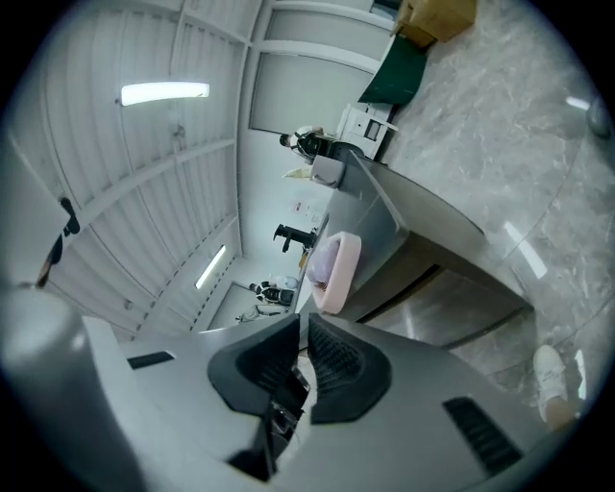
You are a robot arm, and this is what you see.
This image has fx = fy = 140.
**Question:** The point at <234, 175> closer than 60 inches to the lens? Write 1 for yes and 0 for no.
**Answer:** 0

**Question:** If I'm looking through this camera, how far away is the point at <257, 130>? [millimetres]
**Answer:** ~2500 millimetres

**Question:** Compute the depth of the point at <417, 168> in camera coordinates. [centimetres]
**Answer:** ~130.0 centimetres

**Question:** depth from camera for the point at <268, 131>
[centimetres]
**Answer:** ~249.3 centimetres

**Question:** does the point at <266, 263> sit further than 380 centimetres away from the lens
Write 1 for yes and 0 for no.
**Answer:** 1

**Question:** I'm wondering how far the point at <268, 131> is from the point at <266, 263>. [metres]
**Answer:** ~4.196 metres

